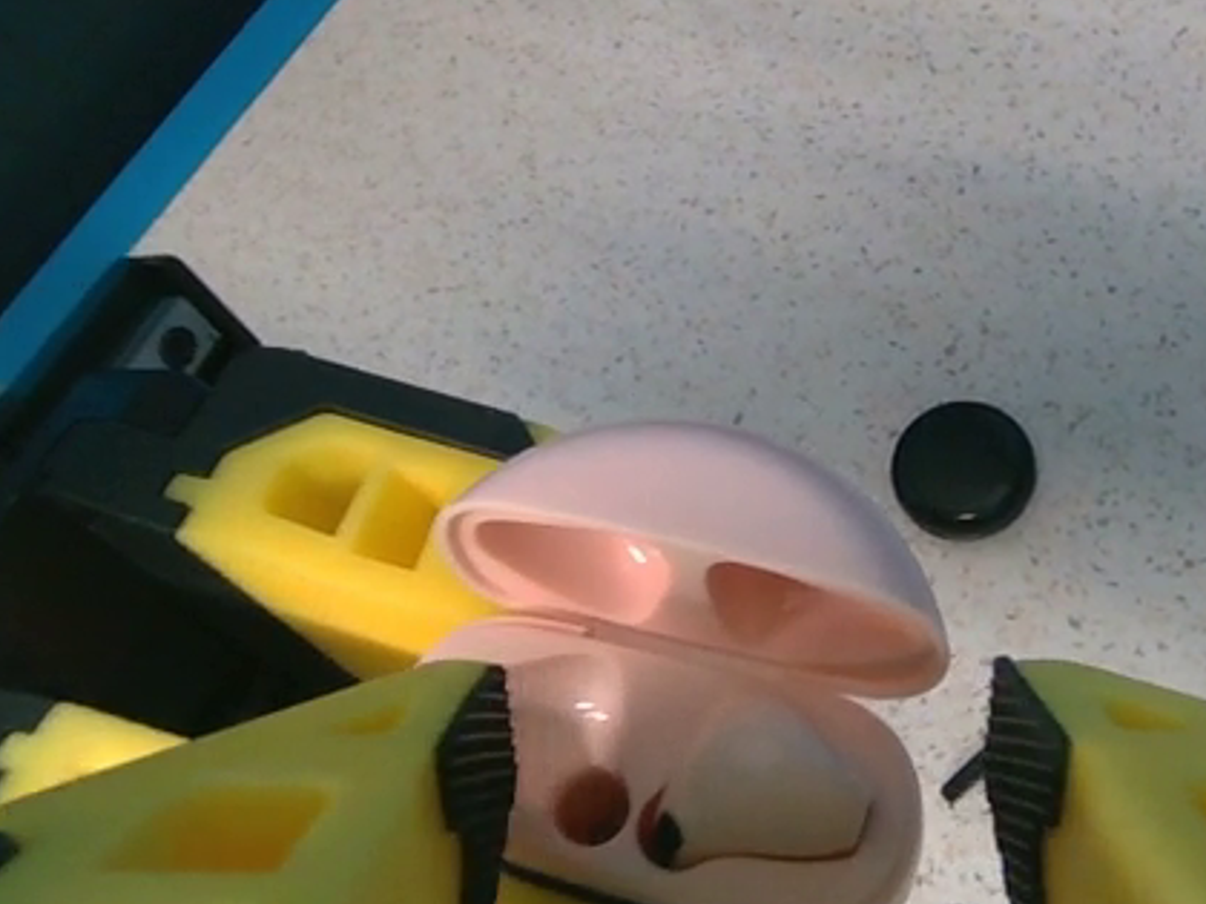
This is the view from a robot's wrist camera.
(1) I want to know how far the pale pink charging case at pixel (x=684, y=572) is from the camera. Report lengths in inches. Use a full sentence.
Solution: Looking through the camera, the pale pink charging case at pixel (x=684, y=572) is about 3.9 in away.
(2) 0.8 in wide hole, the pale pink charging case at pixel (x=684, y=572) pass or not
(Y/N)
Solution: N
